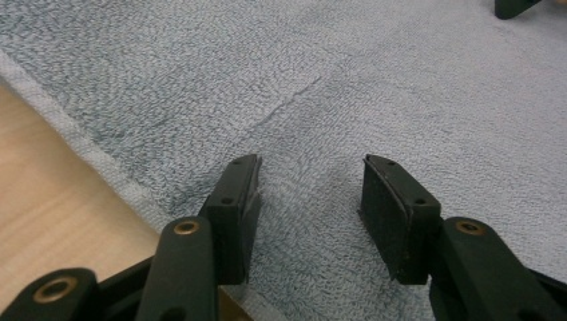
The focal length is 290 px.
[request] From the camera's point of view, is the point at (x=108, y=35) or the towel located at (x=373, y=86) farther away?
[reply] The towel located at (x=373, y=86).
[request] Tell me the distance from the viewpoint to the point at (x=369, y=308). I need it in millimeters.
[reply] 92 millimeters.
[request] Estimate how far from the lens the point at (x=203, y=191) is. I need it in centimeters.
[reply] 9.9 centimeters.
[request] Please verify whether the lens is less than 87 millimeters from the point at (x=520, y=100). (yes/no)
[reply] No.
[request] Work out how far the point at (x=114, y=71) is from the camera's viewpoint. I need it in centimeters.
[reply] 12.7 centimeters.
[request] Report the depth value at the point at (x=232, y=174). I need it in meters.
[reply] 0.088 meters.
